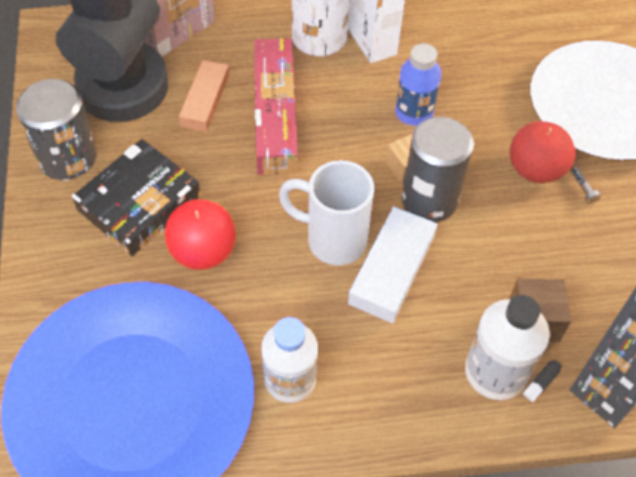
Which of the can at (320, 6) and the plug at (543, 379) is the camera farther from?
can
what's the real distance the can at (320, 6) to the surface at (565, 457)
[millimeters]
589
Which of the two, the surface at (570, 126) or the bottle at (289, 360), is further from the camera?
surface at (570, 126)
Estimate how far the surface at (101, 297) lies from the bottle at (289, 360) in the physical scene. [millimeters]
241
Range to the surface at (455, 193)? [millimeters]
1025
